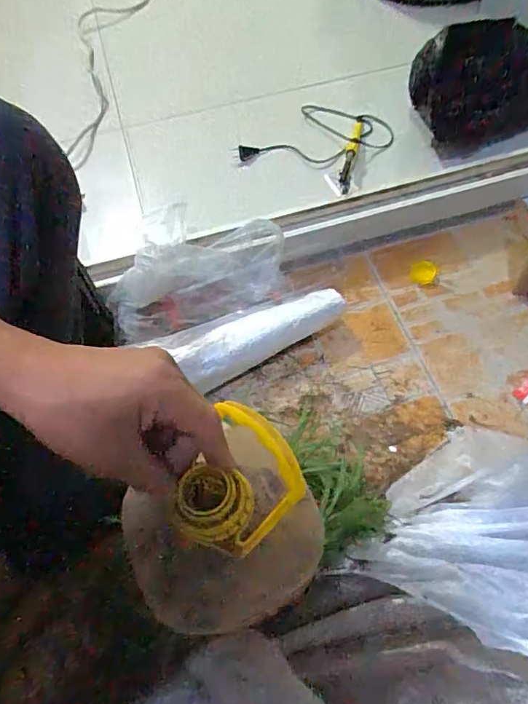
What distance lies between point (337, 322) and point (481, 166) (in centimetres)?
37.6

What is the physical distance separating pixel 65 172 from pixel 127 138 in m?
0.71

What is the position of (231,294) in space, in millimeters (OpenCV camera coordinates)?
(-51, -92, 802)

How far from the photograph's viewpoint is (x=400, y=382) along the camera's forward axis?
0.73m

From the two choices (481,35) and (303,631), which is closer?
(303,631)

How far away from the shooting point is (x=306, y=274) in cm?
83.6

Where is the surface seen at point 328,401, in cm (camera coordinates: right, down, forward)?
(9.6, 7.3, 72.4)

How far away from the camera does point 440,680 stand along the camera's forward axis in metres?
0.44

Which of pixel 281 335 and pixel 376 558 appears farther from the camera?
pixel 281 335

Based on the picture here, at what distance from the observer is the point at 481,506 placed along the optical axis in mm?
483

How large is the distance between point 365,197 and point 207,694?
0.74 meters

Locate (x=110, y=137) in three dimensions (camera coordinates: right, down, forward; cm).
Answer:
(-31.7, -44.2, 105.0)

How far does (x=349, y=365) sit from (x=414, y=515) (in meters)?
0.29

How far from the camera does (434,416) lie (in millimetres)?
689

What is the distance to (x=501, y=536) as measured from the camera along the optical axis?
1.516 feet

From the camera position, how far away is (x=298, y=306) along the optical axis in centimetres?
75.8

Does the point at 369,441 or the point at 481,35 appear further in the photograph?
the point at 481,35

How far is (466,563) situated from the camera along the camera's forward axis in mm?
462

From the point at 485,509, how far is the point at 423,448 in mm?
188

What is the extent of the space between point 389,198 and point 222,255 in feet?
0.99

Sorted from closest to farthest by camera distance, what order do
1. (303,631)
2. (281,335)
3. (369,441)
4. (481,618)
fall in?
(481,618)
(303,631)
(369,441)
(281,335)

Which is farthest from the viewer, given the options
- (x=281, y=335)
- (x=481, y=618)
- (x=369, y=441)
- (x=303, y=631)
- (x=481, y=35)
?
(x=481, y=35)

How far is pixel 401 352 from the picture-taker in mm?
754
